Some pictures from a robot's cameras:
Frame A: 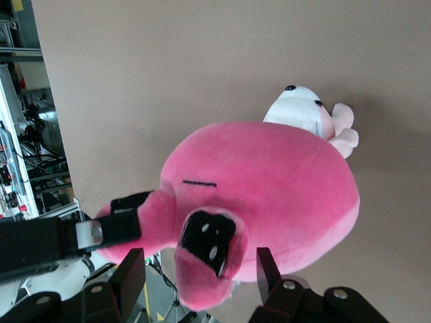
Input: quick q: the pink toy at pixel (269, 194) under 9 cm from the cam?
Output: No.
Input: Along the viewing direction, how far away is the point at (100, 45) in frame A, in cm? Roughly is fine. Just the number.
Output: 88
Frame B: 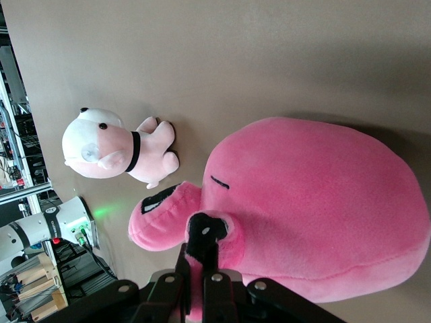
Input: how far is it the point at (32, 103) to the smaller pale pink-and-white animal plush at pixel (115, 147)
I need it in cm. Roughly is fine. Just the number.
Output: 131
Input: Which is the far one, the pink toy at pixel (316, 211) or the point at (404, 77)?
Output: point at (404, 77)
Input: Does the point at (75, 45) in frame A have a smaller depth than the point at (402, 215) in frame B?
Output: No.
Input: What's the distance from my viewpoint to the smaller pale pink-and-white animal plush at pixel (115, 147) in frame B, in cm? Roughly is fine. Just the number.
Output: 39
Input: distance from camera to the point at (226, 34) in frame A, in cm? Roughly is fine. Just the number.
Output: 55
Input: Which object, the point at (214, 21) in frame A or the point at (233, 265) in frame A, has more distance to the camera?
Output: point at (214, 21) in frame A
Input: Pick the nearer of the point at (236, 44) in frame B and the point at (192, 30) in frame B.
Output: point at (236, 44) in frame B
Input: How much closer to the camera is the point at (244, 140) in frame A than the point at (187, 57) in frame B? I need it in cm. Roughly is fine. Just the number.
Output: 19
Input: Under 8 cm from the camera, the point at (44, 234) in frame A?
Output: No.
